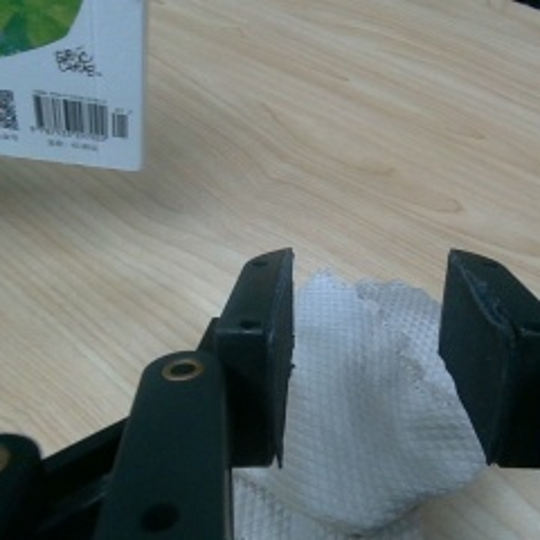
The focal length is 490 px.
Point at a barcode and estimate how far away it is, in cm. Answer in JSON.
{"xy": [68, 118], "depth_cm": 18.2}
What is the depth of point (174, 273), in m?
0.221
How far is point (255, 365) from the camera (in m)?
0.074
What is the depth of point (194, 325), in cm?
20.4
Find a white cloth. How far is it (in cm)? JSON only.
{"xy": [383, 446], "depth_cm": 14.0}
